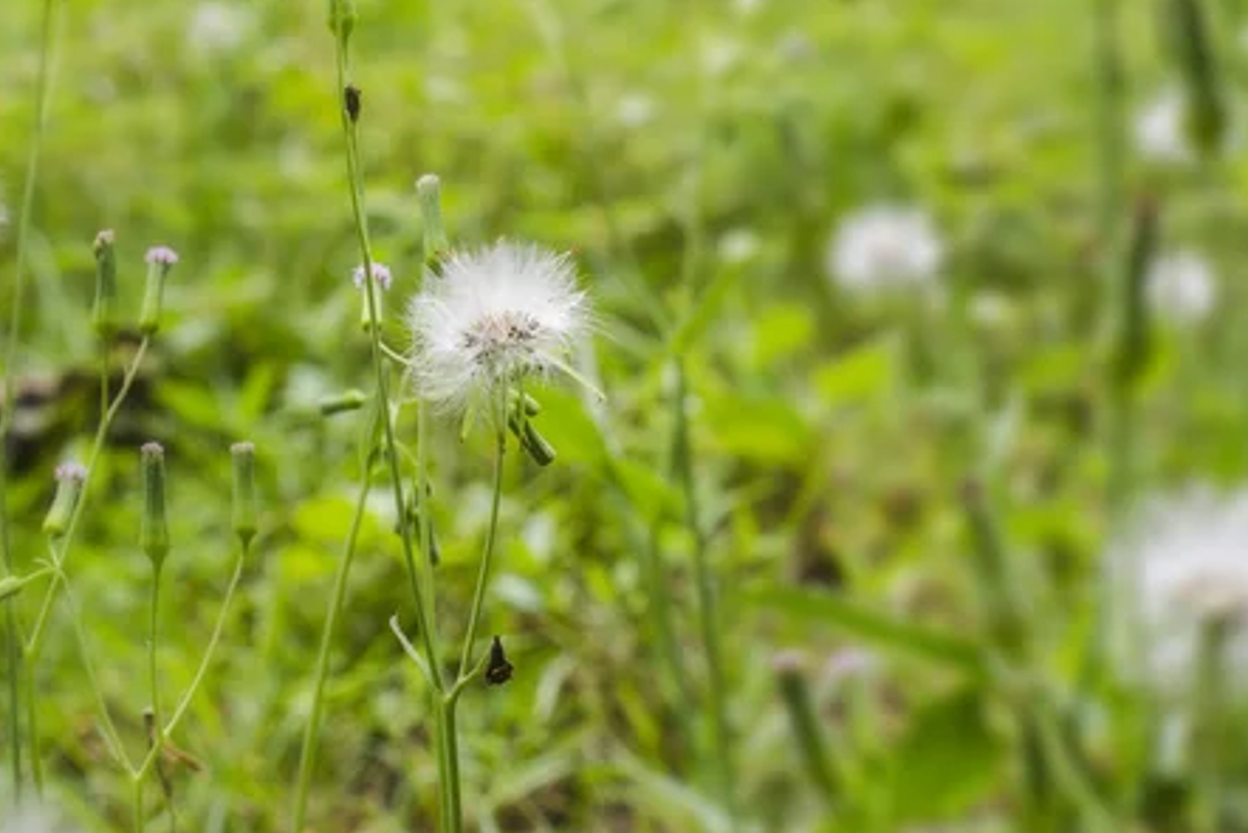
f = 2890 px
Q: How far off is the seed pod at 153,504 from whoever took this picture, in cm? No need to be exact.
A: 29 centimeters
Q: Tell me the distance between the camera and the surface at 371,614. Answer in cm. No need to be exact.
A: 44 centimeters
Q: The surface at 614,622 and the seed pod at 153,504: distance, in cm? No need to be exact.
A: 15 centimeters
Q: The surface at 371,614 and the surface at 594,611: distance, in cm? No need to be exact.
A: 4 centimeters
